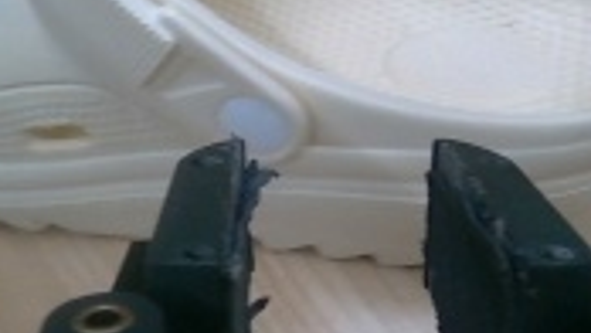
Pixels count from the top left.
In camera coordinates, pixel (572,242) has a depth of 3.0 in.
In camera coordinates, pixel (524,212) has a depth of 3.2 in.
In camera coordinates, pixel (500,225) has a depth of 3.1 in.
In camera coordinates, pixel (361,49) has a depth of 7.7 in.
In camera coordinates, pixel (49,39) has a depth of 6.7 in.
